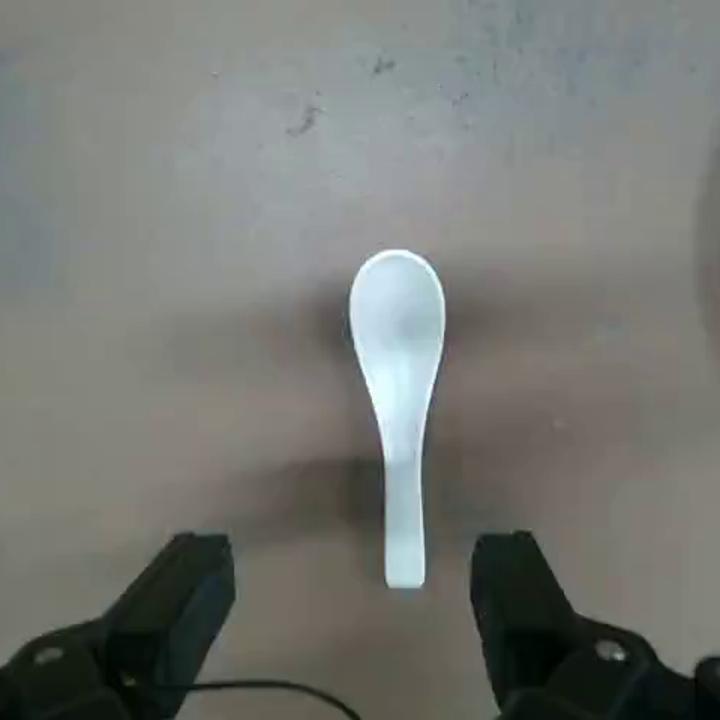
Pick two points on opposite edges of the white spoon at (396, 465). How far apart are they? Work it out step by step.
Physical size ~ 14.4 cm
Endpoints: (396, 249), (396, 588)
Apparent size = 588 - 249 = 339 px
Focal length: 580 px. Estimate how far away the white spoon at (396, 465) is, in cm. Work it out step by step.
Depth = focal length * physical size / apparent size = 580 * 14.4 / 339 = 24.6 cm
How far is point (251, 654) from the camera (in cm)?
26.0
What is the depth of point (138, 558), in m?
0.249
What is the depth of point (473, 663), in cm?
26.4
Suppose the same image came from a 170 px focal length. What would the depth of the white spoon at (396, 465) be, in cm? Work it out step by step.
Depth = focal length * physical size / apparent size = 170 * 14.4 / 339 = 7.2 cm
